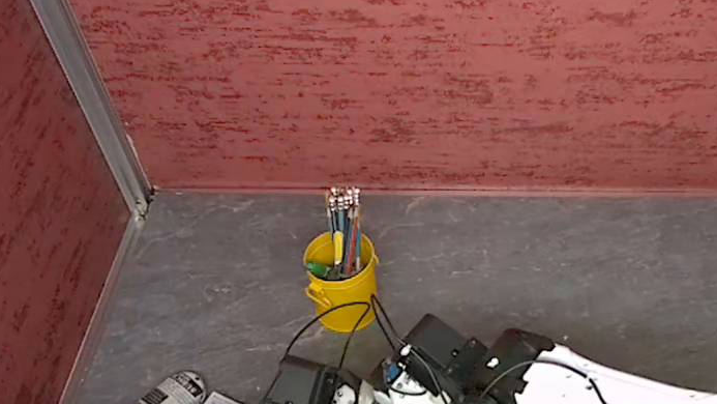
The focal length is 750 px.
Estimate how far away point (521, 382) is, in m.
0.621
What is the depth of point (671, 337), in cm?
107.4
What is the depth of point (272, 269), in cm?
114.2
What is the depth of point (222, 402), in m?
0.978
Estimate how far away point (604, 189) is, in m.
1.263
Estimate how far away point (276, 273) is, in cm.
113.6
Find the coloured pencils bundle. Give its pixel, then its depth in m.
(346, 219), 0.975 m
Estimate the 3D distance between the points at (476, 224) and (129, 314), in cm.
53.5
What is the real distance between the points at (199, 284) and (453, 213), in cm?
40.6
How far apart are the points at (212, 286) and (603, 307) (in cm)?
57.9
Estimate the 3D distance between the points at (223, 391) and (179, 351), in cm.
10.1
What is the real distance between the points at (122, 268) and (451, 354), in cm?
73.4
